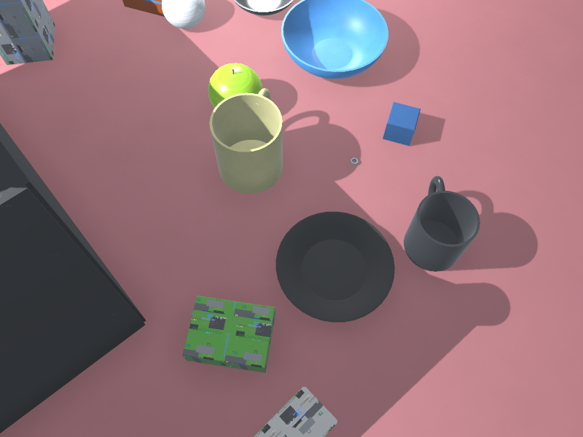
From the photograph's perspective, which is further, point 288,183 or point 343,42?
point 343,42

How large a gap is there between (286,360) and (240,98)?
1.071 ft

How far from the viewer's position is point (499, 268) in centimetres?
67.8

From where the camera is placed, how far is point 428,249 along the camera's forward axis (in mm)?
630

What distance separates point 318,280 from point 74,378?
30.4 cm

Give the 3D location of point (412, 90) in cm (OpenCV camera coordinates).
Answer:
(18.2, -19.2, 80.5)

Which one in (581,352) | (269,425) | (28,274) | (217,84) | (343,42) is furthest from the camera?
(343,42)

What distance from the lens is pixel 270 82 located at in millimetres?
809

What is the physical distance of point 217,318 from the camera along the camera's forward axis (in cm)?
61.5

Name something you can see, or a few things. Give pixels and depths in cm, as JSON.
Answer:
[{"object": "box", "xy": [229, 333], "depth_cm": 60.7}, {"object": "block", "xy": [401, 124], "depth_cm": 72.9}, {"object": "mug", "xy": [443, 226], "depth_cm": 69.9}]

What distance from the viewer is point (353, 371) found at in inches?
24.36

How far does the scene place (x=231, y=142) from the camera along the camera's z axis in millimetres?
745

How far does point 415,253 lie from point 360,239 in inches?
2.76

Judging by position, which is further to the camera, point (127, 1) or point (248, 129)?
point (127, 1)

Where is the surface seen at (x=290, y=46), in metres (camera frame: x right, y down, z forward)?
(-0.002, -0.261, 0.811)

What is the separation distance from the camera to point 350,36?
0.845 meters

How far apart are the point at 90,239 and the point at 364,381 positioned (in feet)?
1.268

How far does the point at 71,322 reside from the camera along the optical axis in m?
0.515
